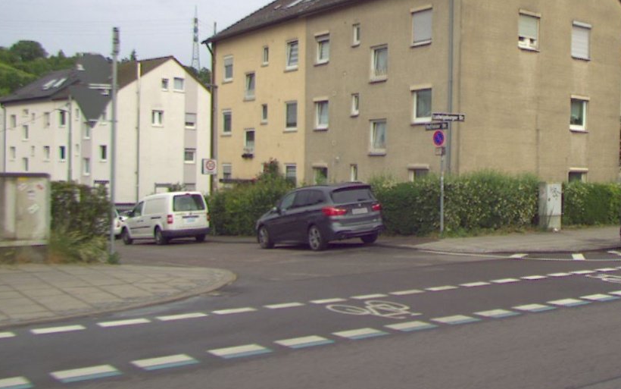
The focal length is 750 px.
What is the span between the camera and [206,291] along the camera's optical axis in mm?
11034

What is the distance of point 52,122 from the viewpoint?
63.9 metres

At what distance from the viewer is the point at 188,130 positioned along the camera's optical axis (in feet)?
200

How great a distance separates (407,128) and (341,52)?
5235 millimetres

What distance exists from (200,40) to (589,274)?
3173 cm

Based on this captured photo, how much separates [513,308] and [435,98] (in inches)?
679

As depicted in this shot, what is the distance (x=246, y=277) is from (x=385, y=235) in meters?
8.91

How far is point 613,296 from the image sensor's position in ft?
32.8

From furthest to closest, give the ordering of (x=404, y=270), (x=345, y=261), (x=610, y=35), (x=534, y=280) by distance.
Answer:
(x=610, y=35)
(x=345, y=261)
(x=404, y=270)
(x=534, y=280)

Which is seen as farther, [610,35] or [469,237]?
[610,35]

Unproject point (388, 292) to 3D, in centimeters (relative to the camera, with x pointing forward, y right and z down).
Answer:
(1064, 111, 134)

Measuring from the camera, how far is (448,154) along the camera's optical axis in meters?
25.0

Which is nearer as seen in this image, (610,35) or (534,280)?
(534,280)

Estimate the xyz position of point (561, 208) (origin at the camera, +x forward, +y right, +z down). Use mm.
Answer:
(21902, 7525, 423)

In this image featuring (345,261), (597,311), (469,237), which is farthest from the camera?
(469,237)

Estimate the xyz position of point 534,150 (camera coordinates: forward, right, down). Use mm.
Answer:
(26549, 8113, -1514)

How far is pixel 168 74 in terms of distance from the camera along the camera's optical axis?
5958 cm

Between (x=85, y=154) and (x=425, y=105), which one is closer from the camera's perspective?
(x=425, y=105)

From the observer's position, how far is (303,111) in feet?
109

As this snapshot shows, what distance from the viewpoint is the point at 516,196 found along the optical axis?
21.0 m

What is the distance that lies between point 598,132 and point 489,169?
32.3ft

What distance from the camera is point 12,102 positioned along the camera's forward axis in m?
68.9

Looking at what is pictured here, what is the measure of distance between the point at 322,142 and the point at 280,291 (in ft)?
69.5
